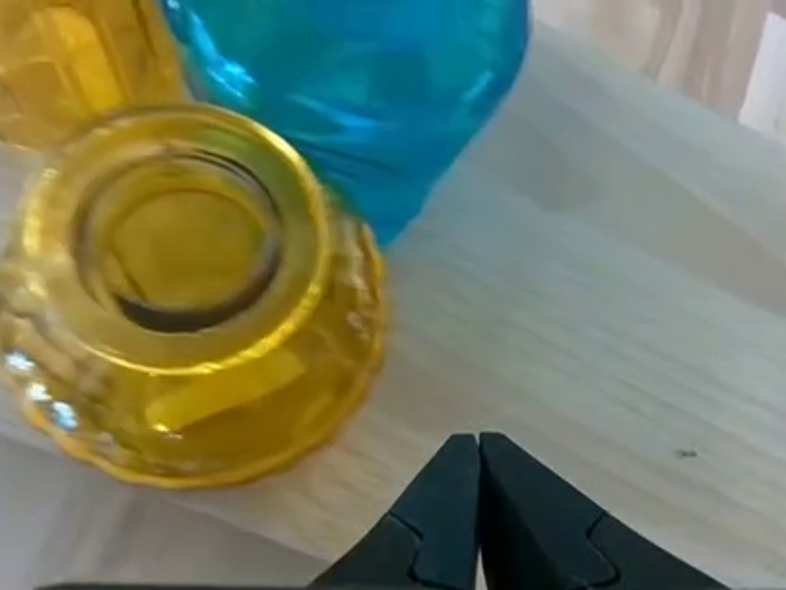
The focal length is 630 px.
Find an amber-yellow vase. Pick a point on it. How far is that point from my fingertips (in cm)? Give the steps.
Where the fingertips would meet: pixel (483, 464), depth ≈ 11.0 cm
Amber-yellow vase: pixel (191, 307), depth ≈ 7.5 cm
Forward = object depth − fingertip depth = 7.5 − 11.0 = -3.5 cm
Right of the fingertips ≈ -3.8 cm
Down from the fingertips ≈ -2.5 cm
Straight-line distance = √(forward² + right² + down²) = √((-3.5)² + (-3.8)² + (-2.5)²) = 5.7 cm
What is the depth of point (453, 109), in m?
0.113
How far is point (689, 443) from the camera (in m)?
0.194
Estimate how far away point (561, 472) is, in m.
0.182
